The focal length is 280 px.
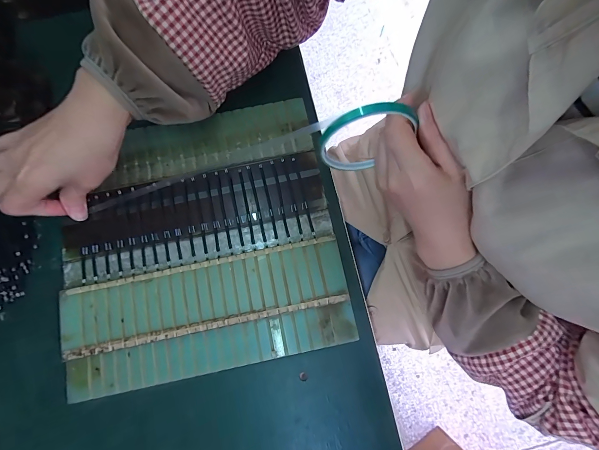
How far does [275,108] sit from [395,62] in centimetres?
116.6

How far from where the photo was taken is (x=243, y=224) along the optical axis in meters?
0.284

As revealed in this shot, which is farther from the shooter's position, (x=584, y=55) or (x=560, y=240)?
(x=560, y=240)

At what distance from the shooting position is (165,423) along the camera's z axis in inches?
9.79

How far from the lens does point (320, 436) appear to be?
0.246m

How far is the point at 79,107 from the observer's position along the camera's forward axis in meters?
0.227

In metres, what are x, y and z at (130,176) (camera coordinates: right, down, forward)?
(-0.177, -0.051, 0.296)

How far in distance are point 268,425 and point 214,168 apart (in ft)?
0.829

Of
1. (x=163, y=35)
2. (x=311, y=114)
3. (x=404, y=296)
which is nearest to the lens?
(x=163, y=35)

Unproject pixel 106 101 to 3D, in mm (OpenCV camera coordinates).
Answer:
(-155, -99, 227)

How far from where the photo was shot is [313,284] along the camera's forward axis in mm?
267

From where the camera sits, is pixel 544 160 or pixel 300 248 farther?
pixel 300 248

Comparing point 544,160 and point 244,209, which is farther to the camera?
point 244,209

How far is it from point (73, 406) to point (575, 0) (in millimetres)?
441

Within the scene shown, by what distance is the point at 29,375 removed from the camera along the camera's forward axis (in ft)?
0.843

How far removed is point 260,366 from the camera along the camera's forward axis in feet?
0.840

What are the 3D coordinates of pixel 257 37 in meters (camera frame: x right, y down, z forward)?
(-0.042, -0.187, 0.281)

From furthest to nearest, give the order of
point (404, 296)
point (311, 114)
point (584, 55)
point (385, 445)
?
point (404, 296) → point (311, 114) → point (385, 445) → point (584, 55)

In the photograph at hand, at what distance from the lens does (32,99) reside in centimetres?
29.3

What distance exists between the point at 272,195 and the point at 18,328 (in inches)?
10.71

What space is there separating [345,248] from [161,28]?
0.240 meters

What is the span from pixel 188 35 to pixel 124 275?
0.221 meters

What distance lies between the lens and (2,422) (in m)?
0.248
